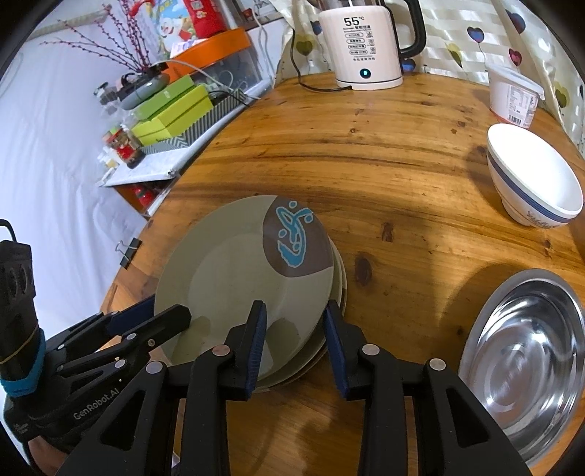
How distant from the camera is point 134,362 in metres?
0.087

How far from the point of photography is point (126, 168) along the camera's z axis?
597 millimetres

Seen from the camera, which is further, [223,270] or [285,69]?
[285,69]

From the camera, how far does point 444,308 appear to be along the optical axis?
4.90 inches

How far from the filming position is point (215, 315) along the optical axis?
149 mm

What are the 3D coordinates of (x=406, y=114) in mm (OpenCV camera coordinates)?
(166, -194, 252)

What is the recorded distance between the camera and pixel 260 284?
0.490 feet

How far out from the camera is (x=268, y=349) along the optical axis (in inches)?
4.74

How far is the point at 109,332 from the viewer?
0.412 feet

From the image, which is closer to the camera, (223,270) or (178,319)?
(178,319)

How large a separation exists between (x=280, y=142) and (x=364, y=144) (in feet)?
0.395

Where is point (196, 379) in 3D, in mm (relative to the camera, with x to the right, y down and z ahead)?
(-31, 43, 60)

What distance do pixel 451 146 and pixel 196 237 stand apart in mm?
293

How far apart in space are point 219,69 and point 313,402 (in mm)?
728

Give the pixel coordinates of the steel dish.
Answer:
(527, 359)

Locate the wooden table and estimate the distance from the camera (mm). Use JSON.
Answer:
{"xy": [384, 175], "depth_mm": 202}

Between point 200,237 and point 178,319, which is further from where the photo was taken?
point 200,237

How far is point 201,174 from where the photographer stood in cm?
32.2

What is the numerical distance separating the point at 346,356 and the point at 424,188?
0.575 ft
